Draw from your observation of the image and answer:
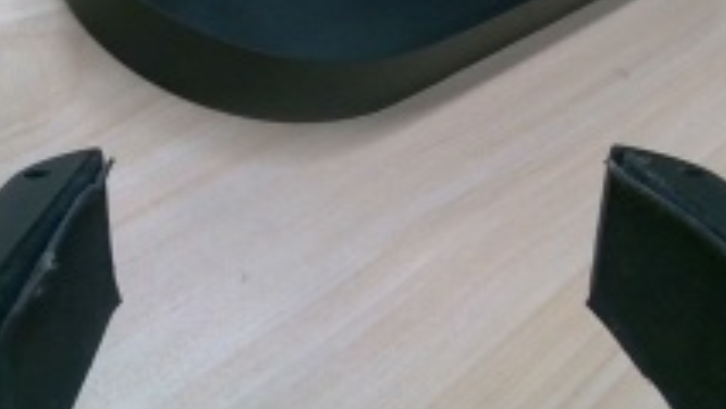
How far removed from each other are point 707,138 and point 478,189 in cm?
10.3

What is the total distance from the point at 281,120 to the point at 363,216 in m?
0.038

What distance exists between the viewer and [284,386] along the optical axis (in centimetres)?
18.2

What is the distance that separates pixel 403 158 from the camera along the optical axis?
23.1cm

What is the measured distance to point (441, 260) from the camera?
0.711ft

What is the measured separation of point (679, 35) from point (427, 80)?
13.2 centimetres

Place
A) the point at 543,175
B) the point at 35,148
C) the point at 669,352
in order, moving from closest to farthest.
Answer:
1. the point at 669,352
2. the point at 35,148
3. the point at 543,175

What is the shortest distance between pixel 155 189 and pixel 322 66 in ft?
0.187

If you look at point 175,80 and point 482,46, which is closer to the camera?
point 175,80

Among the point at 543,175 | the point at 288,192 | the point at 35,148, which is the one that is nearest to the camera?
the point at 35,148

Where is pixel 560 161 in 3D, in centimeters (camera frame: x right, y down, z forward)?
(6.4, -1.5, 25.3)

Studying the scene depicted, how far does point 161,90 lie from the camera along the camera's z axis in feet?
0.704

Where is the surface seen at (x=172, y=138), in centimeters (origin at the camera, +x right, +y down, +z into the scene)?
(-5.5, -1.9, 20.7)

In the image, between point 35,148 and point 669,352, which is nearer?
point 669,352

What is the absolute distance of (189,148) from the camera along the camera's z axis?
20.7cm

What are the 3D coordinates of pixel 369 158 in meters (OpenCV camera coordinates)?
(0.001, -0.014, 0.227)

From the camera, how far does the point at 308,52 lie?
241 millimetres

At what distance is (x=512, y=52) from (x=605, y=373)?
4.65 inches

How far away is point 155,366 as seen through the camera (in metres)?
0.174

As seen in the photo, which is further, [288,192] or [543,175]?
[543,175]

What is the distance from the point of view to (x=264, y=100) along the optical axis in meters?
0.213

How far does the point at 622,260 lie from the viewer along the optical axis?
0.099m
